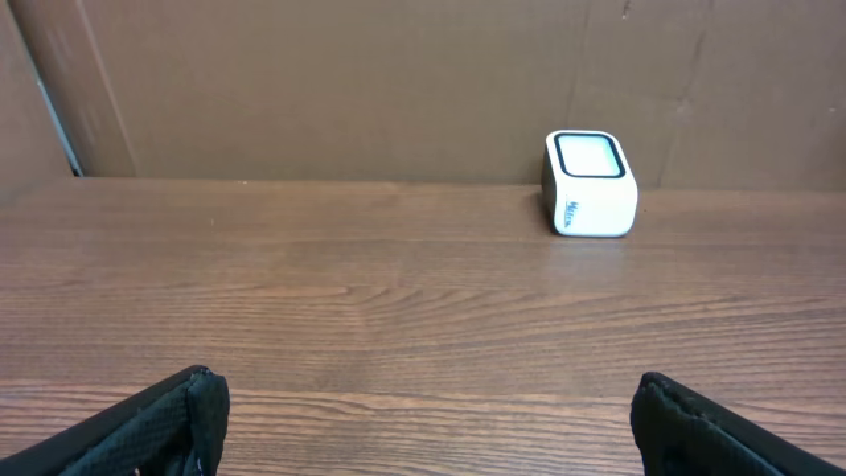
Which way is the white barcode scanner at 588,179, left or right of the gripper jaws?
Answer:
right
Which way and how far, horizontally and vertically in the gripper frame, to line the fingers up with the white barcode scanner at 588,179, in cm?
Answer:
right 18.3, down 7.8
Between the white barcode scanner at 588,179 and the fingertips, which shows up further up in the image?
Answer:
the white barcode scanner at 588,179
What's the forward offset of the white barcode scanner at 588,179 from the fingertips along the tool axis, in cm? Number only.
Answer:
38.9
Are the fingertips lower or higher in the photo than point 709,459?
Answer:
higher
